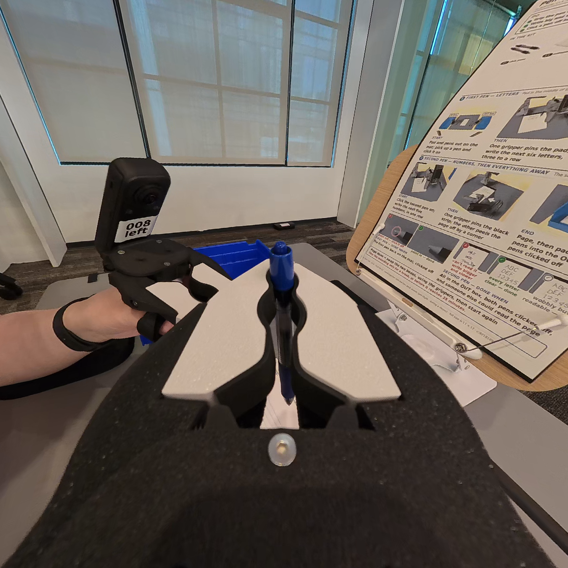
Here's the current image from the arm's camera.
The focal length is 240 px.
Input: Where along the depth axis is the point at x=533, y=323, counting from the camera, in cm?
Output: Roughly 24.7 centimetres.
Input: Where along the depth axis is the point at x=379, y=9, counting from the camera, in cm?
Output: Roughly 249.9 centimetres.
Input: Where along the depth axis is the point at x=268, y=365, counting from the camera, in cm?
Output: Roughly 7.3 centimetres.
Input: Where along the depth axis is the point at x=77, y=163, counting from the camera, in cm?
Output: Roughly 214.0 centimetres.
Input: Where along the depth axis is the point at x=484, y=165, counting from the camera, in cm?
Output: Roughly 30.3 centimetres.
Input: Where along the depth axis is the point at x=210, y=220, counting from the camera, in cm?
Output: Roughly 287.8 centimetres.
